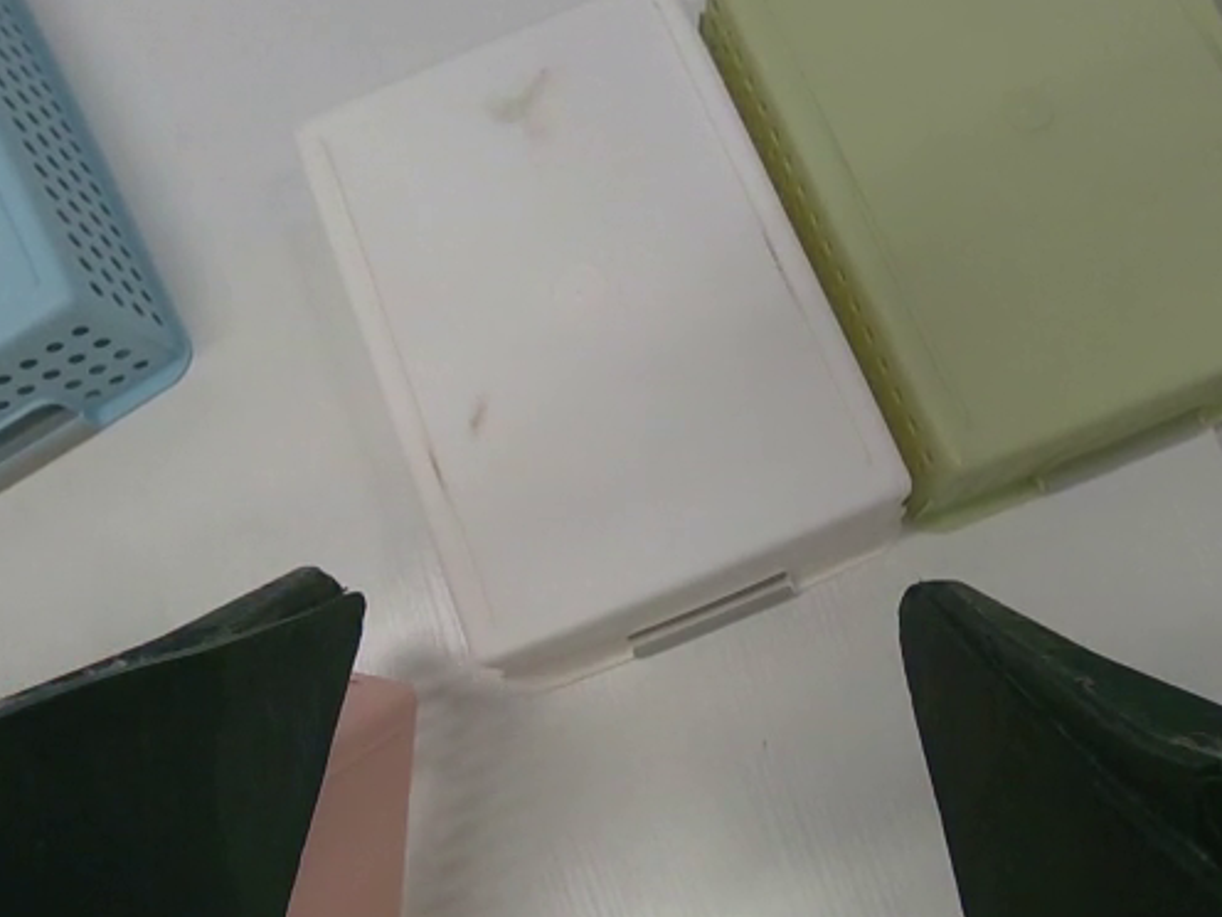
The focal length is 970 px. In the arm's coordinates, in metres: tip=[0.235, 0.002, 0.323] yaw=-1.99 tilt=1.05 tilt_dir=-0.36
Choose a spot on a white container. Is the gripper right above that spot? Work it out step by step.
White container: pixel (649, 442)
Going straight down, the gripper lands at: (694, 628)
Error right in the image ≈ -0.016 m
Error up in the image ≈ 0.075 m
Image right, in the arm's axes = (cos(yaw), sin(yaw)) = (cos(-1.99), sin(-1.99)) = (-0.407, -0.913)
Image up, in the arm's axes = (-sin(yaw), cos(yaw)) = (0.913, -0.407)
Move = error right × image right + error up × image up = -0.016 × (-0.407, -0.913) + 0.075 × (0.913, -0.407) = (0.075, -0.016) m
Target = tip + move = (0.235, 0.002) + (0.075, -0.016) = (0.310, -0.014) m
Distance to move = √(0.075² + (-0.016)²) = 0.077 m
Lined up (within 0.02 m)? 0.077 ≥ 0.02, so no
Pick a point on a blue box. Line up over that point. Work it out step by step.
Blue box: pixel (18, 324)
Going straight down, the gripper lands at: (694, 628)
Error right in the image ≈ -0.303 m
Error up in the image ≈ 0.133 m
Image right, in the arm's axes = (cos(yaw), sin(yaw)) = (cos(-1.99), sin(-1.99)) = (-0.407, -0.913)
Image up, in the arm's axes = (-sin(yaw), cos(yaw)) = (0.913, -0.407)
Move = error right × image right + error up × image up = -0.303 × (-0.407, -0.913) + 0.133 × (0.913, -0.407) = (0.245, 0.223) m
Target = tip + move = (0.235, 0.002) + (0.245, 0.223) = (0.480, 0.225) m
Distance to move = √(0.245² + 0.223²) = 0.331 m
Lined up before the move (within 0.02 m)? 0.331 ≥ 0.02, so no
